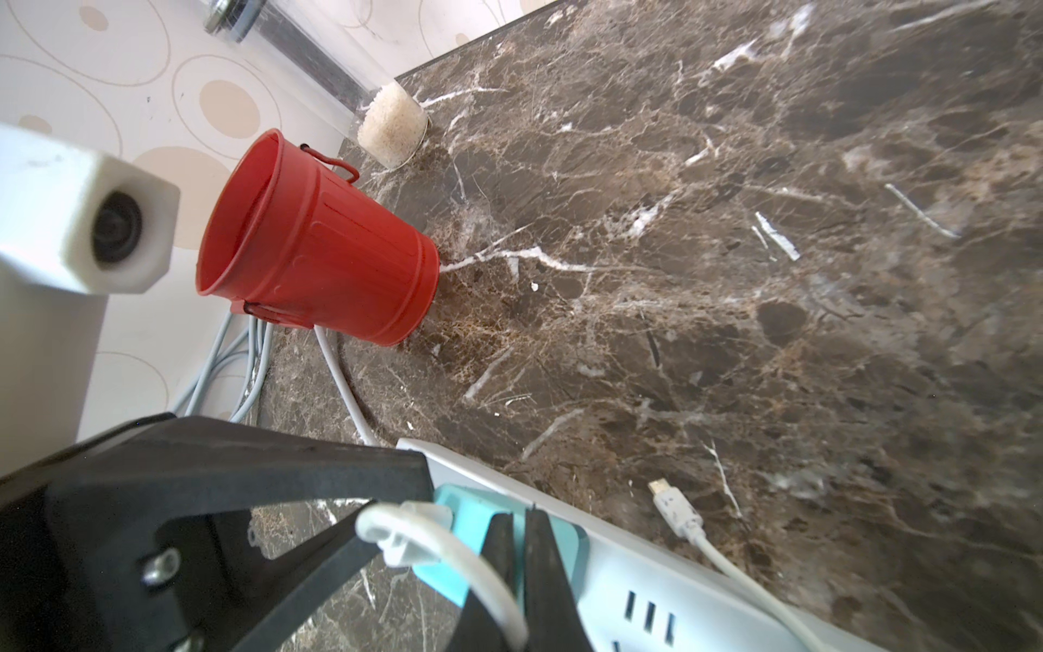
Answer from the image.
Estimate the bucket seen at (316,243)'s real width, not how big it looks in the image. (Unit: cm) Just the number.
8.9
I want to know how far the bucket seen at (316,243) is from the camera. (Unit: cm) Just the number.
20.4
